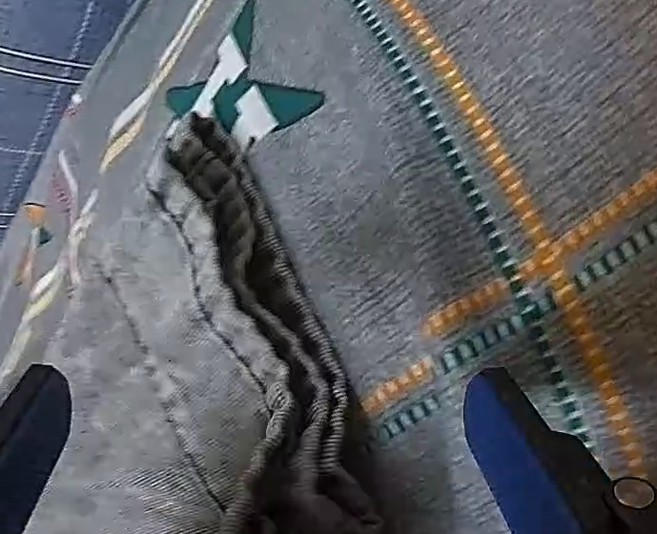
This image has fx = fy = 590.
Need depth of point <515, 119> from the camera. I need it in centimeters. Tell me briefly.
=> It's about 14.9 cm away.
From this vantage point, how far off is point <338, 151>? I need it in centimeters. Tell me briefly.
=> The depth is 19.2 cm.
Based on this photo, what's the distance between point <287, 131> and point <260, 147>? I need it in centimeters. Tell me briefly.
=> Roughly 1.5 cm.
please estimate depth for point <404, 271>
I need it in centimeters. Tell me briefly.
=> About 17.0 cm from the camera.
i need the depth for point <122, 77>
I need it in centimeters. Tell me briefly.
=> Estimated at 32.5 cm.
